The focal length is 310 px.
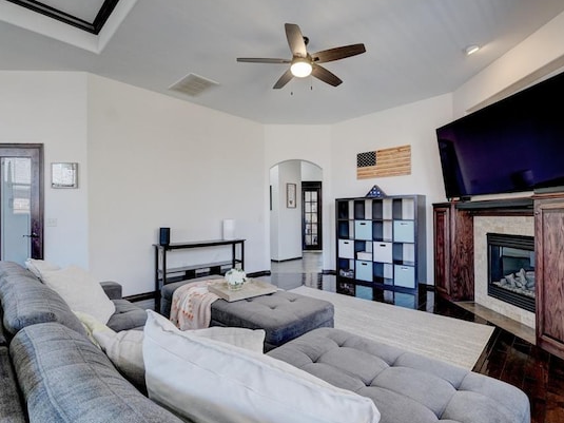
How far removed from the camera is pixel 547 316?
2.48 m

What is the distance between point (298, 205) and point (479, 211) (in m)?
5.13

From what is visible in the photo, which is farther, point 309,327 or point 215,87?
point 215,87

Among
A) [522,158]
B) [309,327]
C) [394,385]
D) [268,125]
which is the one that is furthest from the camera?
[268,125]

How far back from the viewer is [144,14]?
2.81 m

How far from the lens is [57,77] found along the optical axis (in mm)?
4022

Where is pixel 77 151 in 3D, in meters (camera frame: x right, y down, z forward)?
(-2.58, -0.76, 4.06)

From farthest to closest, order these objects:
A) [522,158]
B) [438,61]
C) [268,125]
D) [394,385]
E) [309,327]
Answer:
[268,125] > [438,61] > [522,158] > [309,327] > [394,385]

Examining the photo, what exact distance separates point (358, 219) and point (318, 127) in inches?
82.1

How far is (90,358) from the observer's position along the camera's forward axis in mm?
800

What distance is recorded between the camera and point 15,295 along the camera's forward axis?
4.28 ft

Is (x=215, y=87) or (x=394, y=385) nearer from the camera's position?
(x=394, y=385)

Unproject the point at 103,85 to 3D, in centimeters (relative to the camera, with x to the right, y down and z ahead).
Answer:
(-231, -163, 417)

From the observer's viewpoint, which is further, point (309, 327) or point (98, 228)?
point (98, 228)

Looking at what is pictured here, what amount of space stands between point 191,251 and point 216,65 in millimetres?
2816

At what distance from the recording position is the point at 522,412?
1.17 metres

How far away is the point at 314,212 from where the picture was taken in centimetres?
956

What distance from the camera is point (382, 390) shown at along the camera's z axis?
4.18 feet

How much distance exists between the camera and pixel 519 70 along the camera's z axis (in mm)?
3205

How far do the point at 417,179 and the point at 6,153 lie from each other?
221 inches

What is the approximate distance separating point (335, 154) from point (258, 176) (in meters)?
1.56

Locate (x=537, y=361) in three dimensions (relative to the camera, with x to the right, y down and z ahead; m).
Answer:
(2.01, 1.18, 2.34)

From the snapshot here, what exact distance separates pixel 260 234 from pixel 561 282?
178 inches
